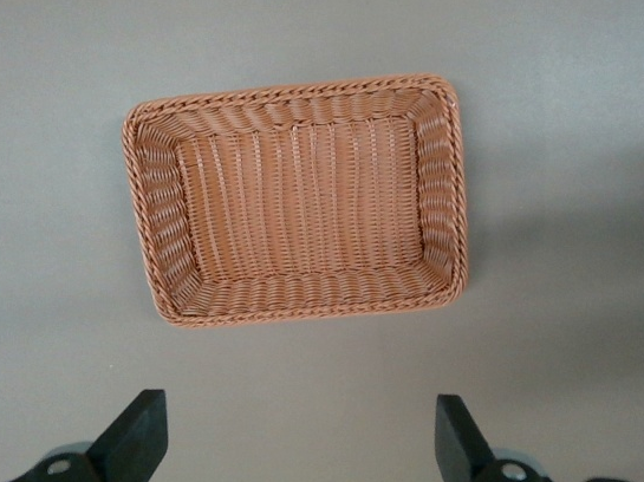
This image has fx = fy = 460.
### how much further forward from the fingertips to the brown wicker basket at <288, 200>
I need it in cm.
Roughly 38.1 cm.

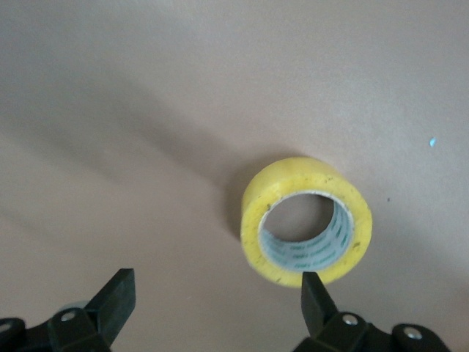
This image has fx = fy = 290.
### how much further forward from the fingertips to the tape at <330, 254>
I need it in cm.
Roughly 9.0 cm.

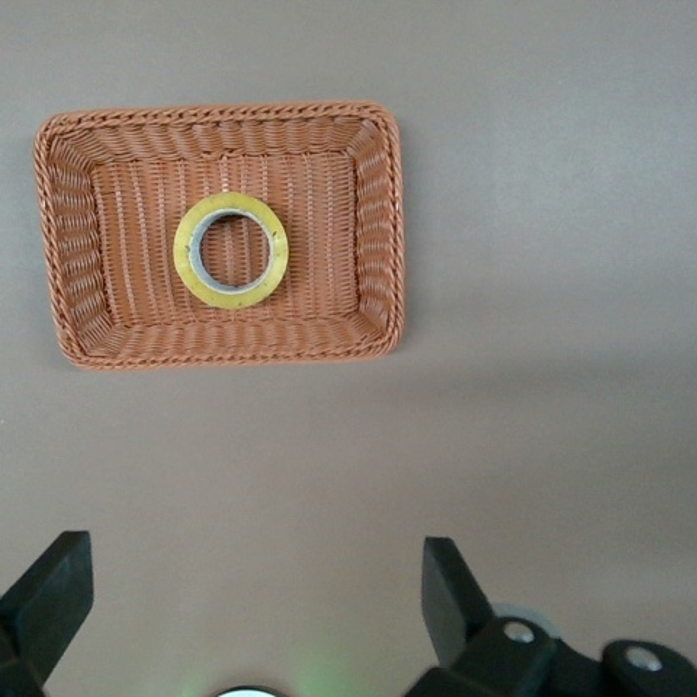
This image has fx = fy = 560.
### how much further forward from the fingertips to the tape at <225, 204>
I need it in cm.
Roughly 40.0 cm.

